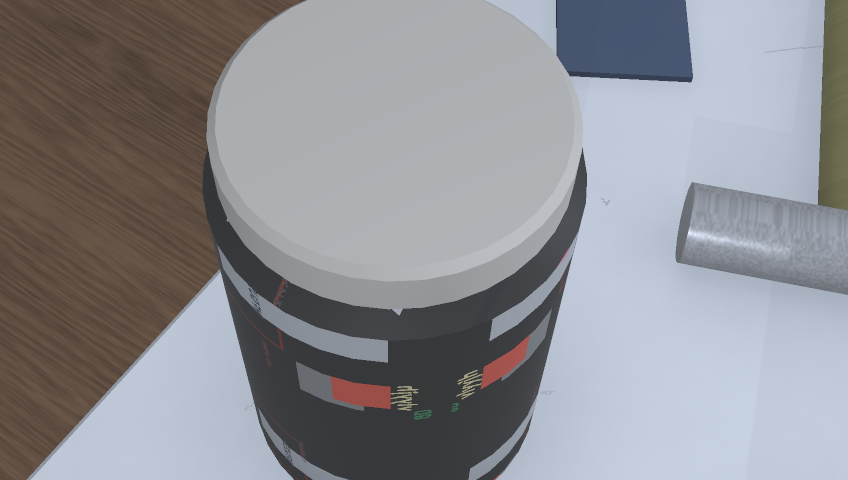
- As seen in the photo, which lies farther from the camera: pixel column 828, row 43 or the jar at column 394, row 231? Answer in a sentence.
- I think pixel column 828, row 43.
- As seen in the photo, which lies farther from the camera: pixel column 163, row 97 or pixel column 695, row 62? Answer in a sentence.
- I think pixel column 163, row 97.
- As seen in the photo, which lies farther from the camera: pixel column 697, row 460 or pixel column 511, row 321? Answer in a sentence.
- I think pixel column 697, row 460.
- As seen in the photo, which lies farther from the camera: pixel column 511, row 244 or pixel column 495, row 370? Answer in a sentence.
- I think pixel column 495, row 370.
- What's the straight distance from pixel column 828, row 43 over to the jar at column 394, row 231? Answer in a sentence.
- They're about 25.1 cm apart.
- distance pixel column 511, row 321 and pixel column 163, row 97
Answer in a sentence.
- That's roughly 113.3 cm.
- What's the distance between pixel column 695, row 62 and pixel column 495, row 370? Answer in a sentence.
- That's roughly 21.0 cm.
